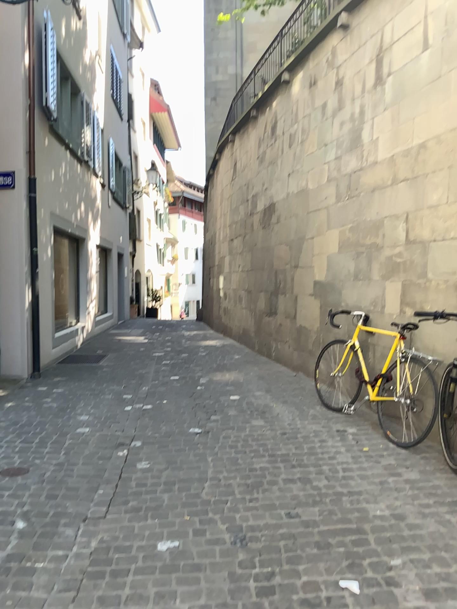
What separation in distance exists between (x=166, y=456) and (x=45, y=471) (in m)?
0.83

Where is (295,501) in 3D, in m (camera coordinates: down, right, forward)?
(1.14, 0.38, 2.91)

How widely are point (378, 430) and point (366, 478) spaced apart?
0.96m

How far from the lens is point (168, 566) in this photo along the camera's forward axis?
2.32 meters

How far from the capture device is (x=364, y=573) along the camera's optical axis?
87.5 inches

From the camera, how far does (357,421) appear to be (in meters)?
4.38

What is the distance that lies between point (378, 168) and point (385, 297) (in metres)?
1.23

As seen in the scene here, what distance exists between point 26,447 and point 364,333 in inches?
118

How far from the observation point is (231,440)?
4027 millimetres

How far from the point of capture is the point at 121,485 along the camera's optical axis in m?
3.20

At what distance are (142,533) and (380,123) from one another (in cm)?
404

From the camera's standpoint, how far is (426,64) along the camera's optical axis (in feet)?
13.5

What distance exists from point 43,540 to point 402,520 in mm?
1847

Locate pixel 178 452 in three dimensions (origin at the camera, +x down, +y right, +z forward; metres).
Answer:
(1.12, -0.38, 3.79)

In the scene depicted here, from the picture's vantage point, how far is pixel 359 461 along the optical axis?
138 inches

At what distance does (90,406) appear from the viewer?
4980 mm

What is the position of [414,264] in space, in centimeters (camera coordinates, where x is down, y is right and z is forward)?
(-31, 149, 411)

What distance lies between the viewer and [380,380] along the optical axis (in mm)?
4227
